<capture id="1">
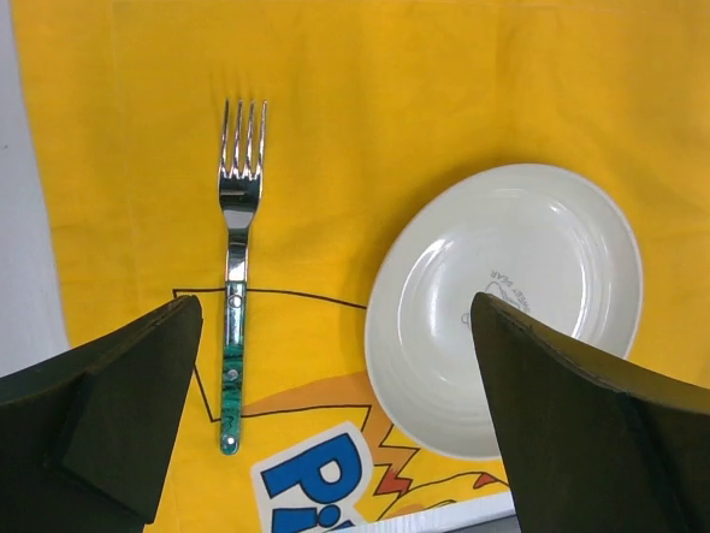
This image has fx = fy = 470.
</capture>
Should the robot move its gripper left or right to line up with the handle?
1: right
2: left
2
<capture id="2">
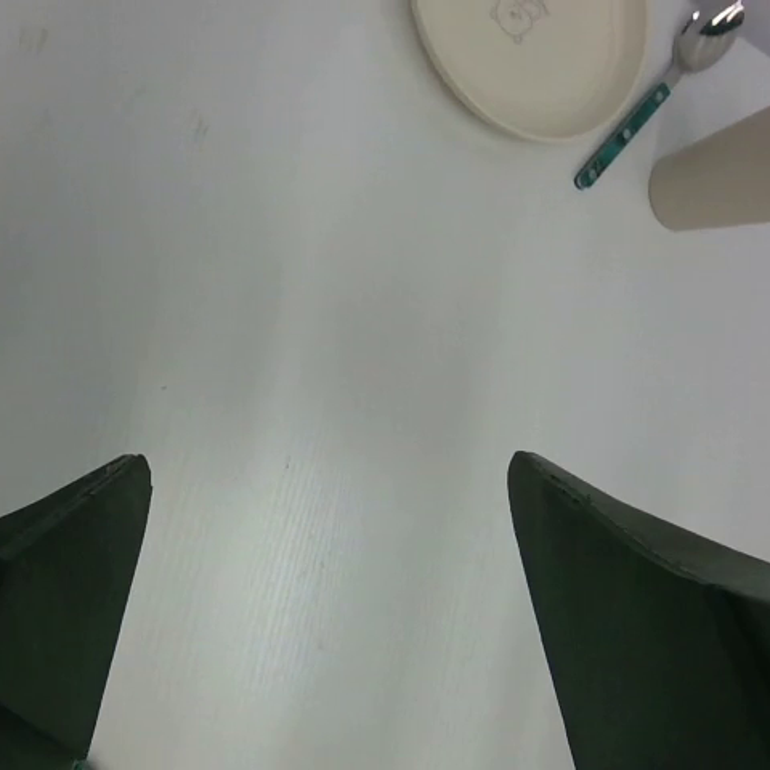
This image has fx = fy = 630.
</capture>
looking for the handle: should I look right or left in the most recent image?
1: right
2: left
1
